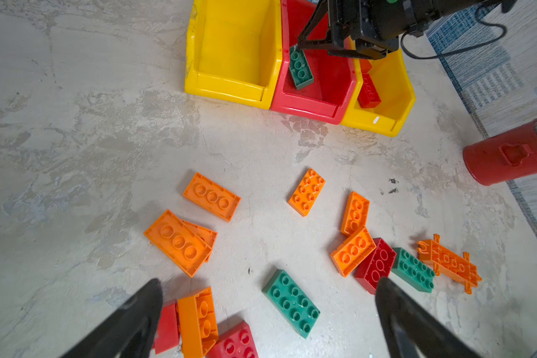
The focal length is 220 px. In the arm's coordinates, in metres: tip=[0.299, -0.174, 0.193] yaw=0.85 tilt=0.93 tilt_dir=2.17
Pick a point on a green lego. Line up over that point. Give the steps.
Green lego: pixel (291, 303)
Going straight down, the gripper lands at: (216, 276)
Gap right in the image ≈ 0.085 m
Gap up in the image ≈ -0.027 m
Image right, in the arm's axes = (cos(yaw), sin(yaw)) = (cos(0.85), sin(0.85)) = (0.660, 0.751)
Image up, in the arm's axes = (-sin(yaw), cos(yaw)) = (-0.751, 0.660)
Move = gap right × image right + gap up × image up = 0.085 × (0.660, 0.751) + (-0.027) × (-0.751, 0.660) = (0.076, 0.046) m
Target = tip + move = (0.299, -0.174) + (0.076, 0.046) = (0.375, -0.128) m
Length of the move = √(0.076² + 0.046²) = 0.089 m
Lined up before moving (within 0.02 m)? 0.089 ≥ 0.02, so no
